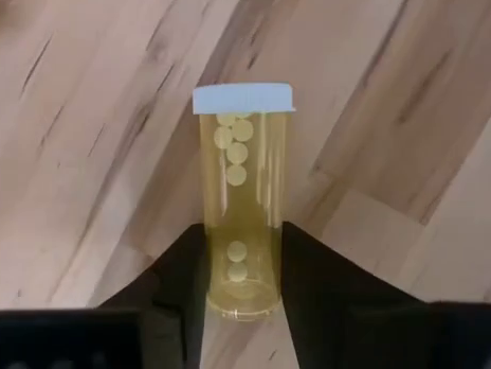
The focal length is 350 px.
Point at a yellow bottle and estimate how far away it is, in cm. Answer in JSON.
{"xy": [238, 199], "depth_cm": 9.8}
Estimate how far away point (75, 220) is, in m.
0.105
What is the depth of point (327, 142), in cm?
10.4
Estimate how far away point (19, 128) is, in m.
0.100
